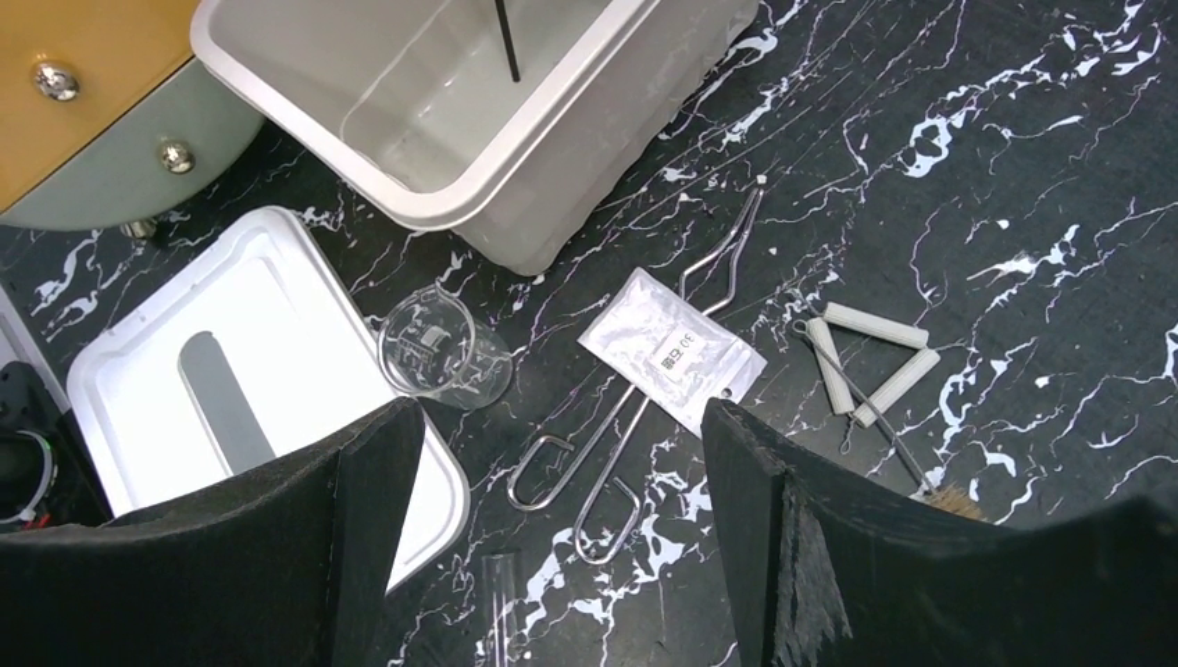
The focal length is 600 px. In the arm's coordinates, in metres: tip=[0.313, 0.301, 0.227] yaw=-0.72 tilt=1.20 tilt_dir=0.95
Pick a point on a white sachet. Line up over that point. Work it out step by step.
White sachet: pixel (671, 349)
Spot straight below the gripper: (663, 480)
Offset right in the image: about 0.010 m
Offset up in the image: about 0.074 m
Image right, in the arm's axes = (cos(yaw), sin(yaw)) = (cos(-0.72), sin(-0.72)) = (0.752, -0.659)
Image up, in the arm's axes = (-sin(yaw), cos(yaw)) = (0.659, 0.752)
Move = offset right * image right + offset up * image up = 0.010 * (0.752, -0.659) + 0.074 * (0.659, 0.752) = (0.056, 0.049) m
Goal = tip + move = (0.313, 0.301) + (0.056, 0.049) = (0.369, 0.350) m
Distance to move = sqrt(0.056^2 + 0.049^2) = 0.074 m
Lined up already (within 0.02 m)? 0.074 >= 0.02, so no
